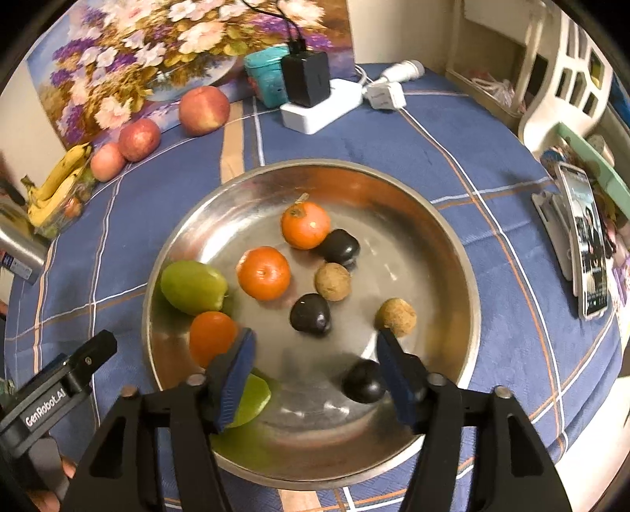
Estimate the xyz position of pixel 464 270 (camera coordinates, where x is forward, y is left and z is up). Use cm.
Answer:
(13.2, -9.5, 0.0)

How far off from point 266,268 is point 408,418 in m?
0.118

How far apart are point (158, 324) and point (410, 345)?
180 millimetres

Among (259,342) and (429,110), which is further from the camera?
(429,110)

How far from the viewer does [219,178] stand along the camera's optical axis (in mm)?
226

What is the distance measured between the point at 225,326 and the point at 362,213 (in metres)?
0.132

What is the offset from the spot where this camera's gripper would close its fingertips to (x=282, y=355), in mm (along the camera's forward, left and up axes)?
(27, 22, -21)

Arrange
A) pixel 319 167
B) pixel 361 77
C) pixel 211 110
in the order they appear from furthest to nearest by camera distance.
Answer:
pixel 361 77
pixel 211 110
pixel 319 167

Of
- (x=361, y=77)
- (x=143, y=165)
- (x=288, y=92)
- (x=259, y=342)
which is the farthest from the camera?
(x=361, y=77)

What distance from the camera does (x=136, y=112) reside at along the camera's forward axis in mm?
265

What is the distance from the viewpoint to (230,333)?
13.8 cm

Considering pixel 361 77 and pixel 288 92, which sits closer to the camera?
pixel 288 92

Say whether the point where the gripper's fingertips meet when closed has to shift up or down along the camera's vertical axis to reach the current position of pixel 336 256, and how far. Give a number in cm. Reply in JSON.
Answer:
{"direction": "up", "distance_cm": 4.6}

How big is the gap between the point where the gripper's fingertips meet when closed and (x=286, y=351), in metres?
0.039

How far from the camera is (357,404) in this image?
0.449 ft

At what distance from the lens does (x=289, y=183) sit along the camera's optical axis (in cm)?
19.2

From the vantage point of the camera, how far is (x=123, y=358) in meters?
0.162

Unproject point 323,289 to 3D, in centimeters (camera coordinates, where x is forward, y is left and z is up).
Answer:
(14.9, -0.6, -1.2)

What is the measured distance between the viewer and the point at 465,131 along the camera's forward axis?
23.6 cm

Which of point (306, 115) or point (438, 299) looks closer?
point (438, 299)

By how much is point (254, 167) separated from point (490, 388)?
0.285 metres

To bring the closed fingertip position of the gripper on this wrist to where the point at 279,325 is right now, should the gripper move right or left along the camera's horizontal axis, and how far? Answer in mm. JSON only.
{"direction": "left", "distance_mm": 25}

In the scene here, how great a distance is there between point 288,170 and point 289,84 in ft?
0.418

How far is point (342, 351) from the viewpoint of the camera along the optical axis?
153 mm

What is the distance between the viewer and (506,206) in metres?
0.184

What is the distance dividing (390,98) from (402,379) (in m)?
0.303

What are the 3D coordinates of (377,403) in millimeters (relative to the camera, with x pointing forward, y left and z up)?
(135, -41, -86)
